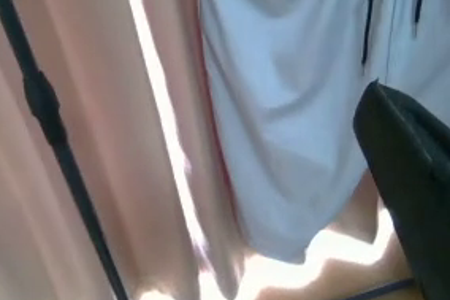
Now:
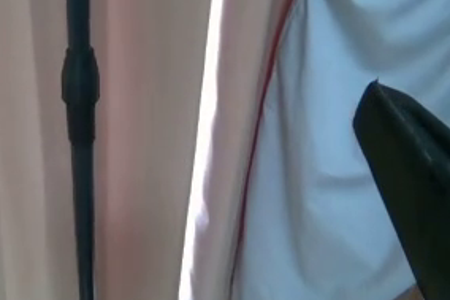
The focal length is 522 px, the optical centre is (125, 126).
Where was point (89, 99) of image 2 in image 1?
[52, 111]
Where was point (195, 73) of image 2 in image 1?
[139, 56]
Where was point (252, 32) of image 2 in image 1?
[171, 12]
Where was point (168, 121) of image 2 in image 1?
[132, 100]
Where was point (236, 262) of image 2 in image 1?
[230, 196]
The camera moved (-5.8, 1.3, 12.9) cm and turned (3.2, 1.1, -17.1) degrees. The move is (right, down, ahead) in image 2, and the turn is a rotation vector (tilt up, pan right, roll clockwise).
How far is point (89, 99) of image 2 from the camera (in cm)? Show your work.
Same point in image 1: (52, 111)
Lens distortion: small
Corrected for the turn = (52, 111) rotated by (-3.2, -1.1, 17.1) degrees = (45, 117)
Shift in x = 45 - 89 = -44 px
Pixels from centre = 45 - 125 = -80 px
Depth = (focal length * move right - pixels from centre * move ahead) / shift = (522 * (-5.8) - (-80) * 12.9) / (-44) = (-3027.6 - (-1032)) / (-44) = -1995.6 / (-44) = 45.4 cm
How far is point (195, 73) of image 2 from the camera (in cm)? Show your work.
Same point in image 1: (139, 56)
Lens distortion: small
Corrected for the turn = (139, 56) rotated by (-3.2, -1.1, 17.1) degrees = (145, 91)
Shift in x = 145 - 195 = -50 px
Pixels from centre = 145 - 125 = 20 px
Depth = (focal length * move right - pixels from centre * move ahead) / shift = (522 * (-5.8) - 20 * 12.9) / (-50) = (-3027.6 - 258) / (-50) = -3285.6 / (-50) = 65.7 cm
